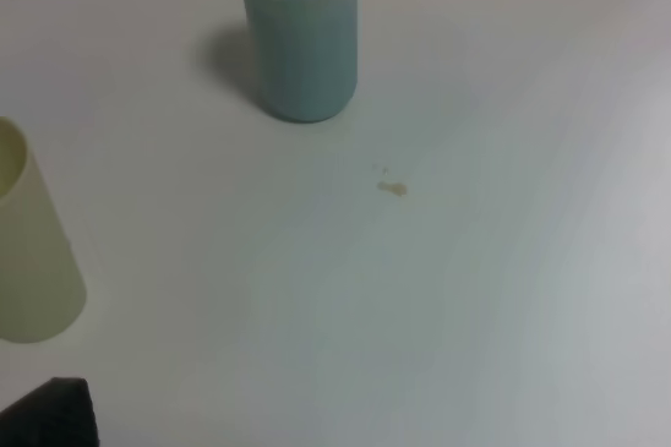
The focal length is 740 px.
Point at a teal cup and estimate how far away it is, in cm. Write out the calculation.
Position in the image: (298, 34)
Opposite edges: (252, 41), (358, 41)
Apparent span = 358 - 252 = 106 px
Real span ≈ 6.4 cm
Distance from the camera = focal length · real span / apparent span = 740 · 6.4 / 106 = 44.7 cm
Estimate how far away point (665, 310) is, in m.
0.418
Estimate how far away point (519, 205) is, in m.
0.461
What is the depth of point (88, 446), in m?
0.114
